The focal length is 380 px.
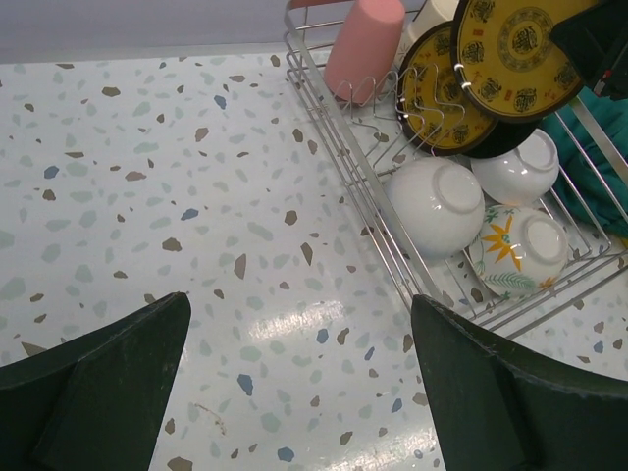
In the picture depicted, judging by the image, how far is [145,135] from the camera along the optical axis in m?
0.431

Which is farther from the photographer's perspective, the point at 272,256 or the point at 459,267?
the point at 459,267

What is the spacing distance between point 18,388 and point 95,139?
424 mm

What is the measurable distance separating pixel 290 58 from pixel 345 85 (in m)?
0.113

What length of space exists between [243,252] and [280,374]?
130 mm

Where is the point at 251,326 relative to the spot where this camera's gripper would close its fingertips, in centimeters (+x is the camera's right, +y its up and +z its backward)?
(-6.1, -6.4, -23.8)

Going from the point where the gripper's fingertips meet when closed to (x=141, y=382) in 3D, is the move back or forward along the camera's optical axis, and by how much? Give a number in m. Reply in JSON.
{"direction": "back", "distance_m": 0.040}

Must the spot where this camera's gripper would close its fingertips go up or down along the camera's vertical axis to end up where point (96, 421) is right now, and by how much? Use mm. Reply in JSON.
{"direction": "down", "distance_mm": 17}

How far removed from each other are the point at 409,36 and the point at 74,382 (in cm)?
51.2

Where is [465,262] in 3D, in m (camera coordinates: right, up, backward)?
(0.179, -0.029, -0.471)

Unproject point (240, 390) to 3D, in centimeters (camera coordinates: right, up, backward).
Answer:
(-7.6, -14.4, -36.3)

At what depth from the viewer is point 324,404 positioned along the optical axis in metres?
0.376

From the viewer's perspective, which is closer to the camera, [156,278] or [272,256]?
[156,278]

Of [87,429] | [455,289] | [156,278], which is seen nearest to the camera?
[87,429]

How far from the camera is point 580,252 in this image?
52.1 centimetres

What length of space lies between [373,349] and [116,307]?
0.260 m

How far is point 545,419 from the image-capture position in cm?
6.3

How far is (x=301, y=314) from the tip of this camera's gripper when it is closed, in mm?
260

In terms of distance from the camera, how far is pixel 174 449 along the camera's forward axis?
33.4 centimetres

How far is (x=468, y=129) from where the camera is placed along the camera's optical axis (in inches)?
17.73

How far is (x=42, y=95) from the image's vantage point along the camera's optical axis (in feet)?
1.374

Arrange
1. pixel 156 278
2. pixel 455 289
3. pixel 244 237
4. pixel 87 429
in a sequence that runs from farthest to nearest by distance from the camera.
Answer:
pixel 455 289
pixel 244 237
pixel 156 278
pixel 87 429

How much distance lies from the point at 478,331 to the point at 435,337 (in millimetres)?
18

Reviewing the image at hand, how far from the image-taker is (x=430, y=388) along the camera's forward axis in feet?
0.407

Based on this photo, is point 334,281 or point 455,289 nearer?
point 334,281

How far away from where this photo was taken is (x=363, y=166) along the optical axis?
365 mm

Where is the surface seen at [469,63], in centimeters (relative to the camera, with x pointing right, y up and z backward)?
(15.8, 18.6, -40.3)
